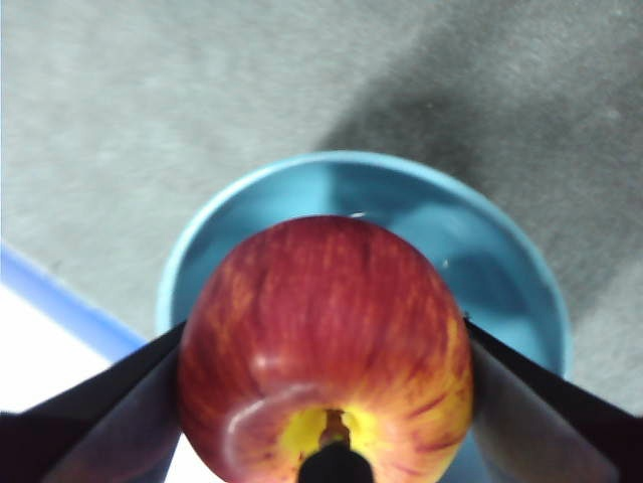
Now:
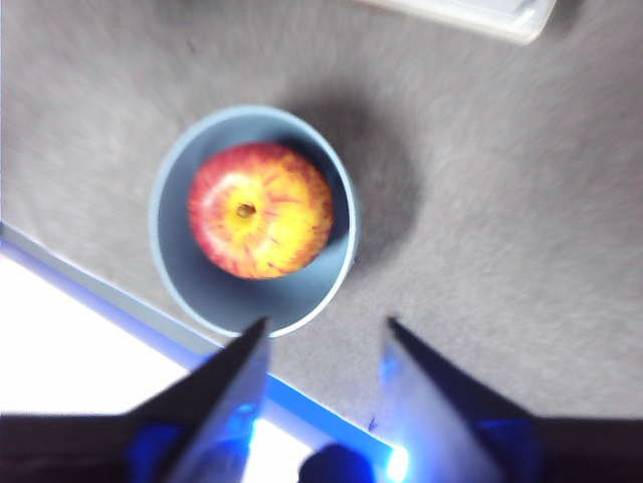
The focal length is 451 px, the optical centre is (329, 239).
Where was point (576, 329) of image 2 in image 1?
out of view
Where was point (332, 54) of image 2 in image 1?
[533, 14]
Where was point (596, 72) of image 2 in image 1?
out of view
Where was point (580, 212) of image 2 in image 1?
out of view
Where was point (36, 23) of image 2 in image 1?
out of view
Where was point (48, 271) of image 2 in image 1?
out of view
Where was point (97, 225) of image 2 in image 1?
[35, 187]
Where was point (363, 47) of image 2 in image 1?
[598, 21]
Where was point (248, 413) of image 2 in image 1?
on the gripper
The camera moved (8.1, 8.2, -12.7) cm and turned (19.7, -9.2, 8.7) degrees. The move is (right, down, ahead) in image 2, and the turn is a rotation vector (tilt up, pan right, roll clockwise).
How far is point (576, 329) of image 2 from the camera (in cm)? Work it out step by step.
Match in image 1: out of view, so can't triangulate
Depth ≈ 23.6 cm
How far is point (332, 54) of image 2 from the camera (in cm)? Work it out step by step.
Match in image 1: (533, 14)
Lens distortion: small
Without the rotation = (533, 14) rotated by (-19.7, 9.2, -8.7) degrees = (573, 143)
Shift in x = 573 − 332 = 241 px
Pixels from centre = 573 − 329 = 244 px
Depth = (focal length × move right − pixels from centre × move ahead) ÷ shift = (451 × 8.1 − 244 × (-12.7)) ÷ 241 = (3653.1 − (-3098.8)) ÷ 241 = 6751.9 ÷ 241 = 28.0 cm
